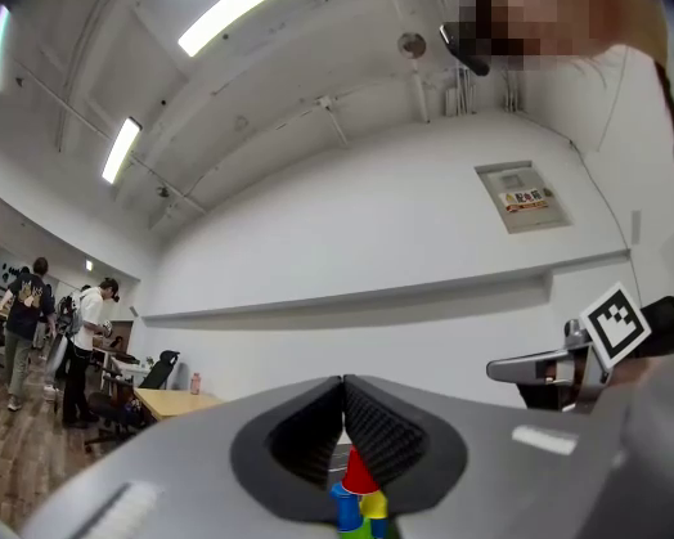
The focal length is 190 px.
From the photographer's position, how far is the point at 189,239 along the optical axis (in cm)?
247.0

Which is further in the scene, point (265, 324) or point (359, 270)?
point (265, 324)

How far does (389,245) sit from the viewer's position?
106.4cm

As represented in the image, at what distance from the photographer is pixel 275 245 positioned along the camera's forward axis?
4.847ft

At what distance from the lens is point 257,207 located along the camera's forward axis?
1893mm

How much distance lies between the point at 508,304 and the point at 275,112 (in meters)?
2.50

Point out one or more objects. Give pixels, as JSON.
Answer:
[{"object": "pyramid", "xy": [359, 503]}]

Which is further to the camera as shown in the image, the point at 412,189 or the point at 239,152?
the point at 239,152

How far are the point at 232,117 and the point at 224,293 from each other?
1875mm

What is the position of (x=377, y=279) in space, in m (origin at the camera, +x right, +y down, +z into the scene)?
(0.212, 0.053, 0.999)

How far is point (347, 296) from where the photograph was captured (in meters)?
1.08

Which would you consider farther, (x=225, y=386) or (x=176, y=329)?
(x=176, y=329)

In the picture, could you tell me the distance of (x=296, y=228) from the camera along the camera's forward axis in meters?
1.46

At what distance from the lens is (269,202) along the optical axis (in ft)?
6.00

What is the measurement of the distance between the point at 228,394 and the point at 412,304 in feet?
4.99

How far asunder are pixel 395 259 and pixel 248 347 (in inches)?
48.68

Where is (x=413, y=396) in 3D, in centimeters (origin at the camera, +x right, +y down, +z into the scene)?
(3.6, 5.9, 7.5)

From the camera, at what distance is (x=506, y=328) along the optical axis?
75.9cm
